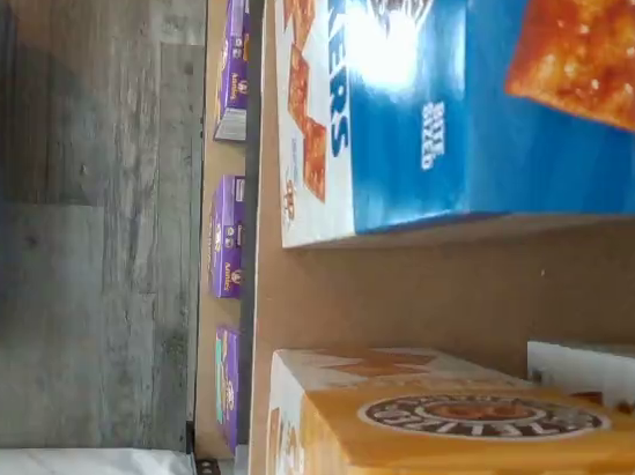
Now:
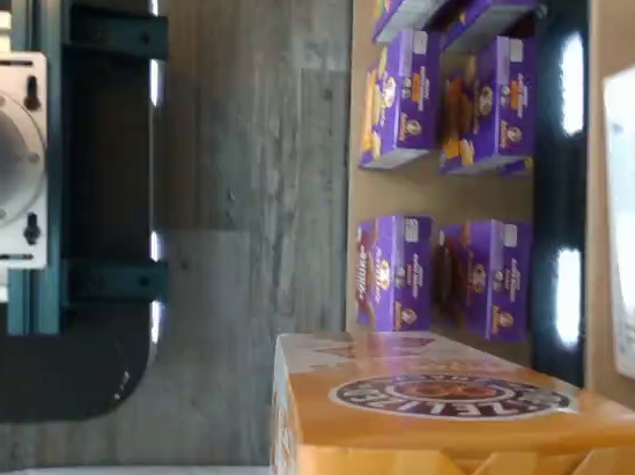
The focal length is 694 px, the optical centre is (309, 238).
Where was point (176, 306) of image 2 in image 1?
[21, 283]
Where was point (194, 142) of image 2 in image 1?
[45, 113]
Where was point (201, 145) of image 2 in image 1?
[53, 116]
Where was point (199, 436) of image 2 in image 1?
[45, 418]
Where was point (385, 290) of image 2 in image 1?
[218, 252]
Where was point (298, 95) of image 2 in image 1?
[157, 68]
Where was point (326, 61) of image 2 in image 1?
[187, 36]
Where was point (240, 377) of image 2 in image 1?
[91, 356]
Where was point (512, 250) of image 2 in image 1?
hidden
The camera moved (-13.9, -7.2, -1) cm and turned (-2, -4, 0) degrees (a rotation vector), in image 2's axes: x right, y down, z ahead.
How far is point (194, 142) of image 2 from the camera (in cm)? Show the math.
In image 1: (45, 113)
Lens distortion: small
Without the rotation = (45, 113) rotated by (2, 4, 0) degrees = (98, 91)
Parallax in x = 98 - 194 = -96 px
Pixels from centre = 98 - 309 = -211 px
Depth = (focal length * move right - pixels from centre * move ahead) / parallax = (694 * (-13.9) - (-211) * (-1)) / (-96) = (-9646.6 - 211) / (-96) = -9857.6 / (-96) = 102.7 cm
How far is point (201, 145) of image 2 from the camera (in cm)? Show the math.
In image 1: (53, 116)
Lens distortion: small
Without the rotation = (53, 116) rotated by (2, 4, 0) degrees = (105, 94)
Parallax in x = 105 - 201 = -96 px
Pixels from centre = 105 - 309 = -204 px
Depth = (focal length * move right - pixels from centre * move ahead) / parallax = (694 * (-13.9) - (-204) * (-1)) / (-96) = (-9646.6 - 204) / (-96) = -9850.6 / (-96) = 102.6 cm
